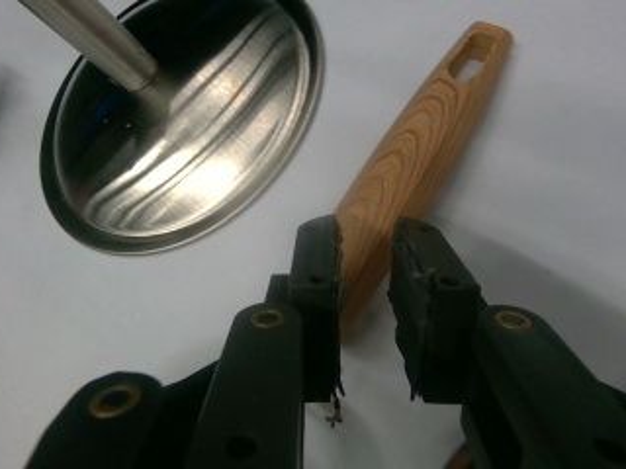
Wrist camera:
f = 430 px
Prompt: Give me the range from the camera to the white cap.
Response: no white cap in this image

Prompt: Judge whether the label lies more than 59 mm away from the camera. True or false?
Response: no label in this image

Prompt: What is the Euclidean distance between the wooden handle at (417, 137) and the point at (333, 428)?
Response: 90 mm

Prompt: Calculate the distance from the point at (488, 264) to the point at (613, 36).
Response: 87 mm

